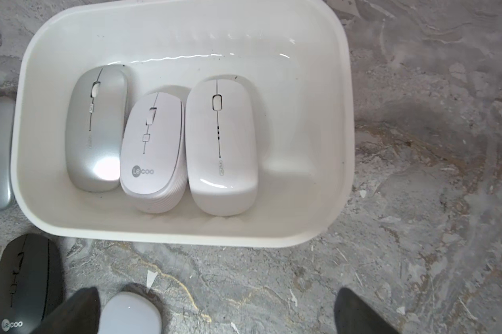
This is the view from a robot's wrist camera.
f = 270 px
Q1. Does the end effector need a leftward or rightward shift to align with the white Lecoo mouse at <152, 152>?
A1. Left

Q2. From the camera, how far is the white Lecoo mouse at <152, 152>?
A2. Approximately 22.1 cm

Q3. Project the fingertip-to-silver mouse at <95, 128> vector onto the approach axis: how long is it?
A3. Approximately 16.3 cm

Q4. what sideways move puts the gripper in line with the silver mouse at <95, 128>?
A4. Left: 11.2 cm

Q5. How far ahead along the tool axis is the white glossy mouse at <222, 146> from the TCP?
A5. Approximately 13.1 cm

Q6. How far is the white glossy mouse at <222, 146> laterally from where the fingertips are?
A6. Right: 0.3 cm

